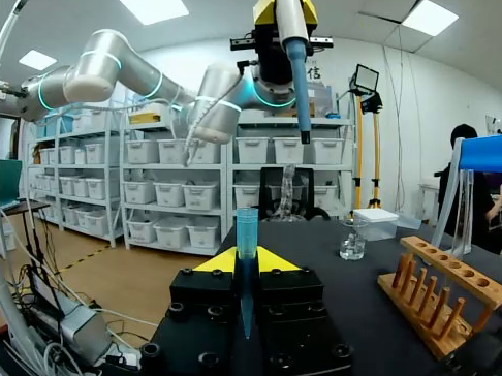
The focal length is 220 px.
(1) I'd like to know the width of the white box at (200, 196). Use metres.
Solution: ~0.30 meters
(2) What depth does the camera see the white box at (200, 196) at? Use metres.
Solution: ~1.91 meters
